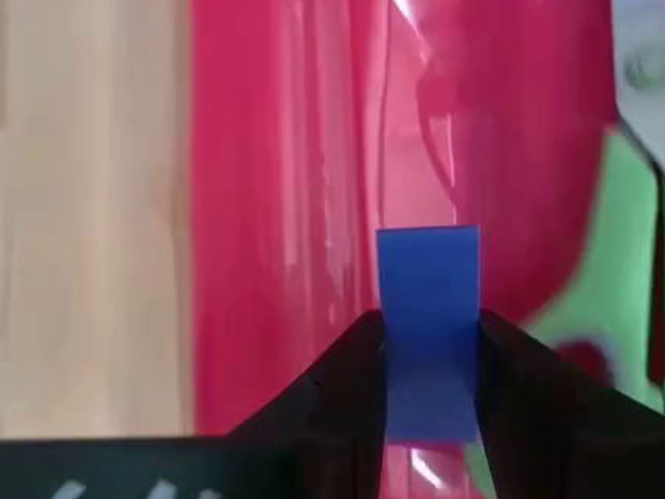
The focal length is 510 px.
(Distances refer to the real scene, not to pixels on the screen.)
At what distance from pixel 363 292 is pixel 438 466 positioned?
49mm

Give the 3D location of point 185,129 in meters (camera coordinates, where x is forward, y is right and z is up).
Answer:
(0.173, -0.048, 0.040)

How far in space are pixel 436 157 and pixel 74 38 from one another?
5.83 inches

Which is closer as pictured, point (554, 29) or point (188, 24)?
point (554, 29)

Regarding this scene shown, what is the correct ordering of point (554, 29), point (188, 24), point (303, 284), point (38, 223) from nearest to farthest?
point (554, 29) < point (303, 284) < point (188, 24) < point (38, 223)

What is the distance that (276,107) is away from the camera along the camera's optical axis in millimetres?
155

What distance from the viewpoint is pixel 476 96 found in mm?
136

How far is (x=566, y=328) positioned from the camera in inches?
4.20

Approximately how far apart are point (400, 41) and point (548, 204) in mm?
62

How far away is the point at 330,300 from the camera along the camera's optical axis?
0.481 ft

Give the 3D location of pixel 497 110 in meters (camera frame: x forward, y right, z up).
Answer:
(0.132, 0.045, 0.037)

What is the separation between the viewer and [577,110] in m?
0.120

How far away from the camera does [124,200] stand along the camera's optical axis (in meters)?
0.182

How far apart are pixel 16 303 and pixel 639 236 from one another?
8.18 inches

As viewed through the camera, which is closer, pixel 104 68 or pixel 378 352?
pixel 378 352

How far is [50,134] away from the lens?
19.9 cm

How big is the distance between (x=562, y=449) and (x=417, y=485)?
0.079m

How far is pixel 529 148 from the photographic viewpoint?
4.99 inches

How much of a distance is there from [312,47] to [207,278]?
0.254 ft

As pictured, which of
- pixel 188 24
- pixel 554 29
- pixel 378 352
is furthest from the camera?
pixel 188 24

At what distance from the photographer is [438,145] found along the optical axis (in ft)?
0.455

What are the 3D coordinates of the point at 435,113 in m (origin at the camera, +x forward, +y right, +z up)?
(0.140, 0.029, 0.038)
